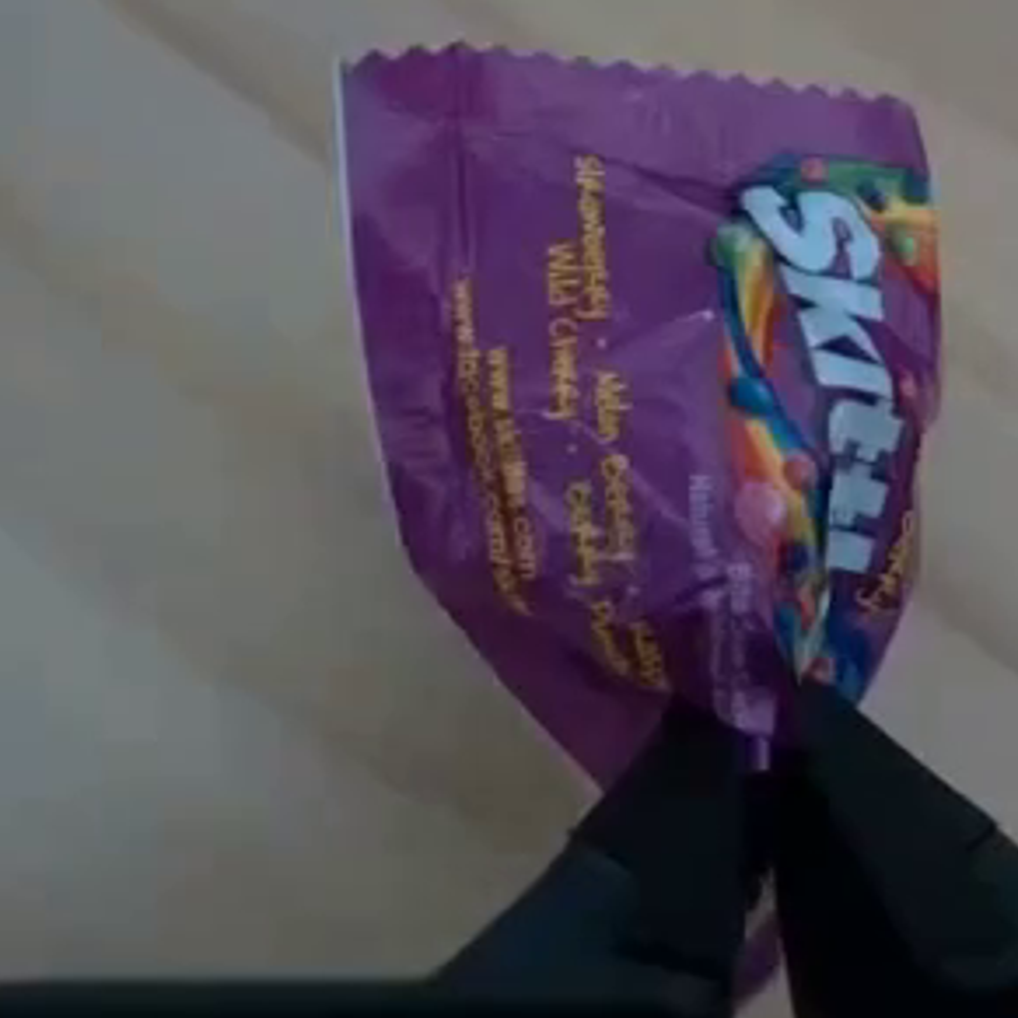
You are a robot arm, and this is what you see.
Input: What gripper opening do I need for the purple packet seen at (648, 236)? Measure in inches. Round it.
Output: 2 inches.
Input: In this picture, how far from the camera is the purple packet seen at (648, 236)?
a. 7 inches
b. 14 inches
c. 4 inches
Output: c.
